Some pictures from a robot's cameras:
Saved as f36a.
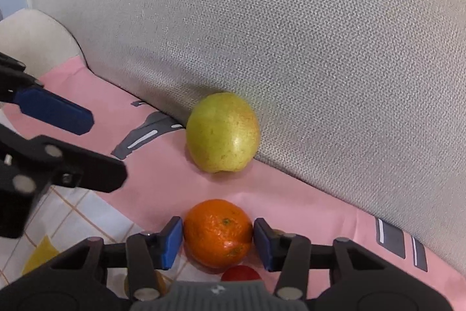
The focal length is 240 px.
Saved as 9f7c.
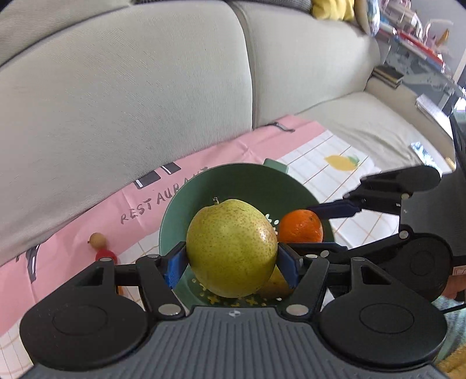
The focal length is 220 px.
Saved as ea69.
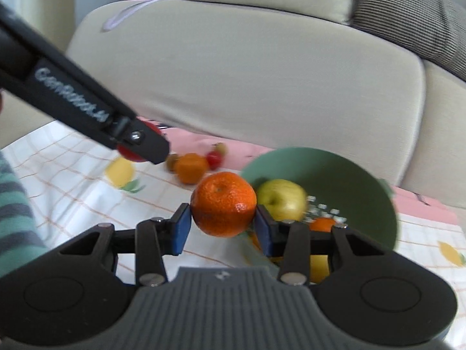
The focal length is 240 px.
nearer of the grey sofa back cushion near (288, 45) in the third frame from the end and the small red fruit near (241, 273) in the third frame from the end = small red fruit
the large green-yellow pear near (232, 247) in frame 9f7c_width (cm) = 5.6
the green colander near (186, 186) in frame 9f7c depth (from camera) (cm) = 24.5
